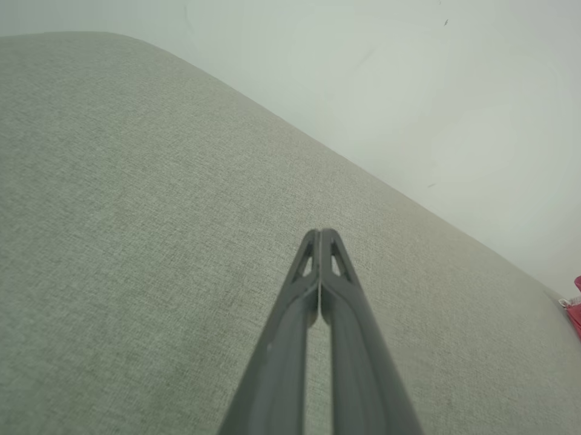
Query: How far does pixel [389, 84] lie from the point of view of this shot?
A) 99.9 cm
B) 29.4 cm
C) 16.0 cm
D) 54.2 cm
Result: D
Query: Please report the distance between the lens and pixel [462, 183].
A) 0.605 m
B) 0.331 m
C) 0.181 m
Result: A
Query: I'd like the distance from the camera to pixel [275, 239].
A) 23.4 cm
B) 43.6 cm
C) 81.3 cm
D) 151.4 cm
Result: A
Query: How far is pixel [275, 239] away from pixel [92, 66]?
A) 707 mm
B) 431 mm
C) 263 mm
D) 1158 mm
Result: C
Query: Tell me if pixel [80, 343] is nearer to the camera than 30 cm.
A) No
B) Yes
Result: B
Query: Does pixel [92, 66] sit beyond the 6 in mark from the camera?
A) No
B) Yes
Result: B
